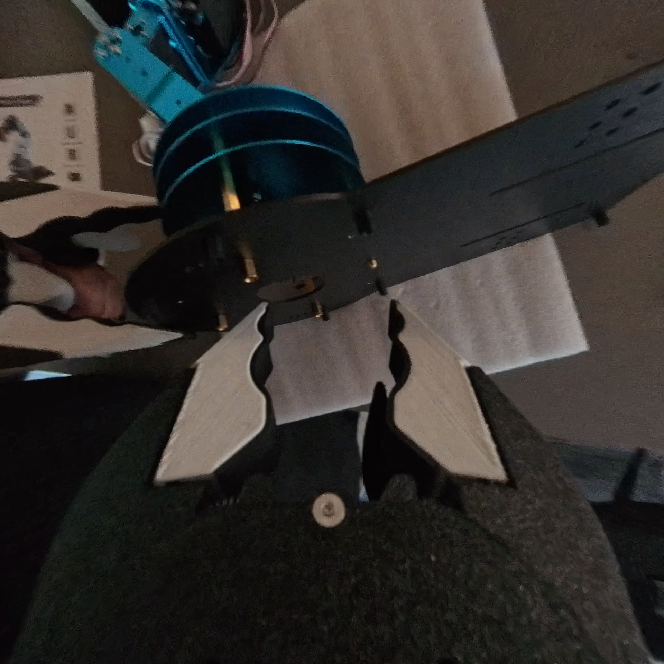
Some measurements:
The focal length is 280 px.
What is the depth value of point (426, 393)?
a) 17 cm b) 4 cm c) 8 cm
c
What is the direct line distance between point (418, 450) and point (249, 232)?
a) 9 cm b) 27 cm c) 15 cm d) 5 cm
a
Compare the depth of point (229, 421) and point (194, 9). Which is farther?
a) point (229, 421) b) point (194, 9)
b
how far away is point (272, 457) from the camera in this shot
a) 8 cm b) 5 cm c) 2 cm d) 3 cm
a
